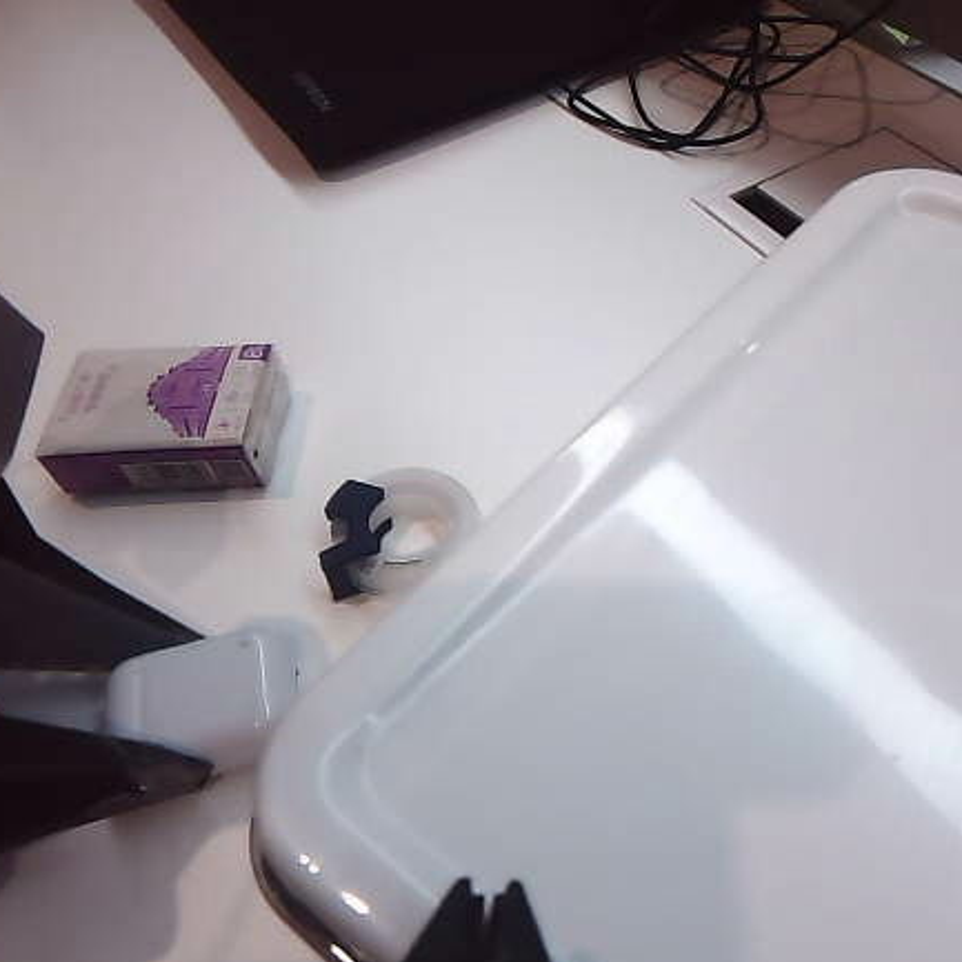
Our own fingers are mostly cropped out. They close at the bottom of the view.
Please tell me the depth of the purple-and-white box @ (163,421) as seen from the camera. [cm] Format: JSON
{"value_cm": 35.7}
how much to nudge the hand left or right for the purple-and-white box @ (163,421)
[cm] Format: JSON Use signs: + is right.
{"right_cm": -14.5}
